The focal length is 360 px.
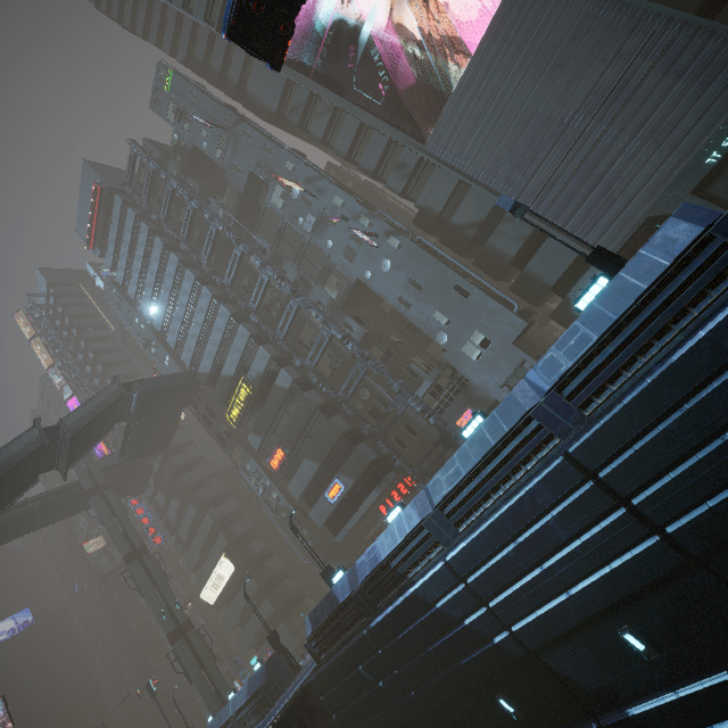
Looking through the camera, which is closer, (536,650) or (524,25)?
(536,650)

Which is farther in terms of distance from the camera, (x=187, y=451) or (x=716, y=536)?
(x=187, y=451)

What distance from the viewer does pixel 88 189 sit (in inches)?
1719

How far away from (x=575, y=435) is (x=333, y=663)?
15852 mm

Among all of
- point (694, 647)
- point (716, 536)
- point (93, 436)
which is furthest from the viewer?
point (93, 436)

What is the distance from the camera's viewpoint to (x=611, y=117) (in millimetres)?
17094

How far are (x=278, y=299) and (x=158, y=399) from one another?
50.7 ft

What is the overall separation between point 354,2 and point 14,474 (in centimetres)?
5459

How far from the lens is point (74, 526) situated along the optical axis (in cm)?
7438

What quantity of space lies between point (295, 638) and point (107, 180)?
180 ft

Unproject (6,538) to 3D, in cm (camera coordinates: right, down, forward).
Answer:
(-3753, 1832, 3819)

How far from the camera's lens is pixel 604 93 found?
673 inches

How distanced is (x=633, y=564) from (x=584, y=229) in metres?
15.4

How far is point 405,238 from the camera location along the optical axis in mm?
25359

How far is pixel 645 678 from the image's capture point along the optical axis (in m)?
10.2

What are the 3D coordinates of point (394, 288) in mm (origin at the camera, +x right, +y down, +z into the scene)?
(2192, -5501, 26469)

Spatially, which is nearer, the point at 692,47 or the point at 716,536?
the point at 716,536

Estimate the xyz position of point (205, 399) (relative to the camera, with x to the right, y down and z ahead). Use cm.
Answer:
(-1721, 389, 3947)

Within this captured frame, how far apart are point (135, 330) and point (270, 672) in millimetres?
39974

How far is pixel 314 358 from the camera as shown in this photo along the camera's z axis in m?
31.8

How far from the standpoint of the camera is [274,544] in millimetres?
45031

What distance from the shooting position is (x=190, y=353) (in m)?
37.1

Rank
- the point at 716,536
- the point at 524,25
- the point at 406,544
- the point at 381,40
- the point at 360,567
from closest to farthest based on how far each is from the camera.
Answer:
the point at 716,536
the point at 406,544
the point at 360,567
the point at 524,25
the point at 381,40
